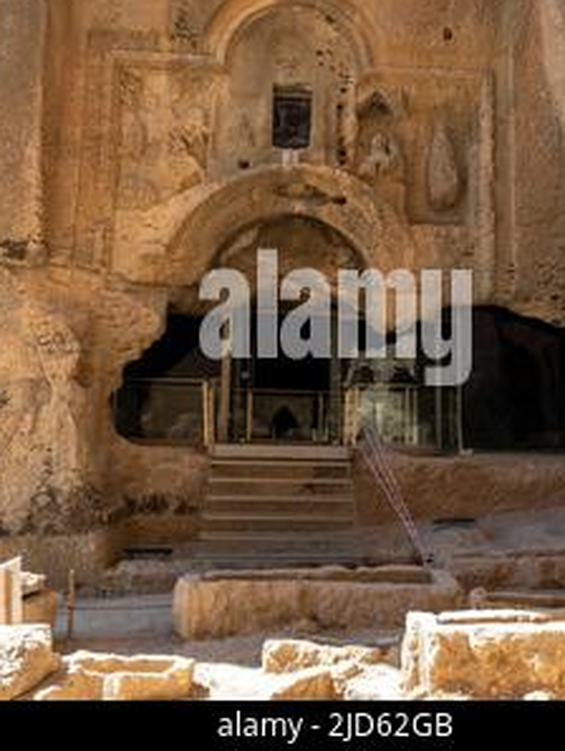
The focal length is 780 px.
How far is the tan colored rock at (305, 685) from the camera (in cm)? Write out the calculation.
Opposite edges: (269, 695), (340, 694)
Real span ≈ 33.4 cm
Span in the image = sqrt((340 - 269)^2 + (695 - 694)^2) = 71 px
Depth = focal length * real span / span in the image = 780 * 33.4 / 71 = 366.9 cm
